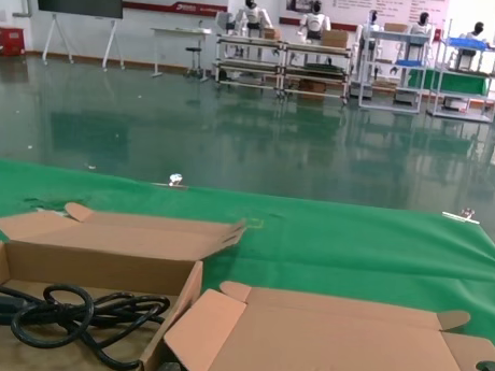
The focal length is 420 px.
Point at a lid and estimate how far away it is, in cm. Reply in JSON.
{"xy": [127, 234], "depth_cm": 61.1}
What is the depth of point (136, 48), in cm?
610.6
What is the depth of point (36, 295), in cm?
47.9
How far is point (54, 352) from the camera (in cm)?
40.0
